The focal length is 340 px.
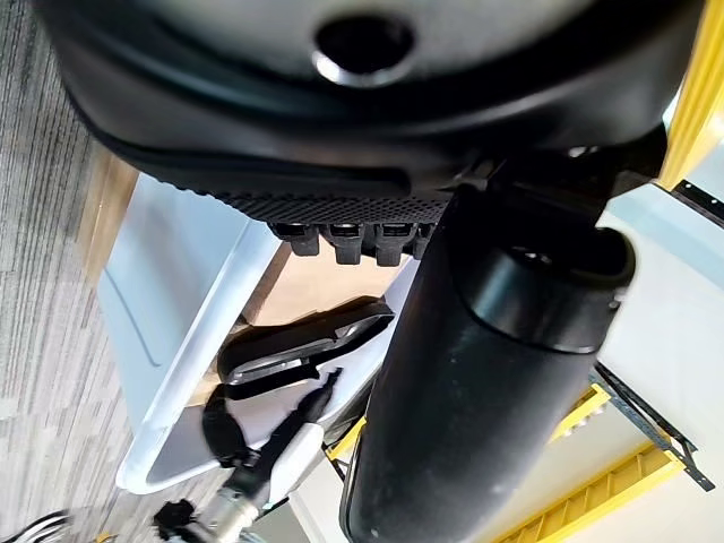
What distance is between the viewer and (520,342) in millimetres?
65

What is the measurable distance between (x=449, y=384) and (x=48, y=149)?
70.0cm

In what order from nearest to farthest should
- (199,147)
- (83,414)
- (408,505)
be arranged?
(199,147) → (408,505) → (83,414)

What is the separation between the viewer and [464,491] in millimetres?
86

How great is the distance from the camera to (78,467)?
1.134 meters

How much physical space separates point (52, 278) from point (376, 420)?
32.64 inches

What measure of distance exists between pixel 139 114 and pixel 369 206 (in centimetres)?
4.7

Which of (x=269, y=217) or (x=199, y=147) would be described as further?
(x=269, y=217)

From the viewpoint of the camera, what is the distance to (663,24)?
0.042 m

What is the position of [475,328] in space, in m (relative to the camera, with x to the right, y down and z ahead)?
(0.019, 0.008, 0.067)

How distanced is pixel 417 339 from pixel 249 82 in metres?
0.059

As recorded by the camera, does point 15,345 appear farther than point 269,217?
Yes

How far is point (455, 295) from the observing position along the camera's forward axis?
0.066 m

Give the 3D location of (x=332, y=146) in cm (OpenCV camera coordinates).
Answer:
(-0.8, -2.5, 6.2)

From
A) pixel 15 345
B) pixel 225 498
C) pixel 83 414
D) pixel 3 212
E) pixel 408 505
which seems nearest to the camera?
pixel 408 505

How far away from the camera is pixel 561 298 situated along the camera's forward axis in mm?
60

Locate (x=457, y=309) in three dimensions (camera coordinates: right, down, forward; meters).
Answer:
(0.015, 0.004, 0.067)

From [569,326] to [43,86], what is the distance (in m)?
0.679

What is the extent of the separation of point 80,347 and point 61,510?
96.1cm

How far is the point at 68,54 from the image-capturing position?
2.16 inches

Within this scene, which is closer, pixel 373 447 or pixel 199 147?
pixel 199 147

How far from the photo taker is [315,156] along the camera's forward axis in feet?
0.211

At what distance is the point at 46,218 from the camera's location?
56.8cm
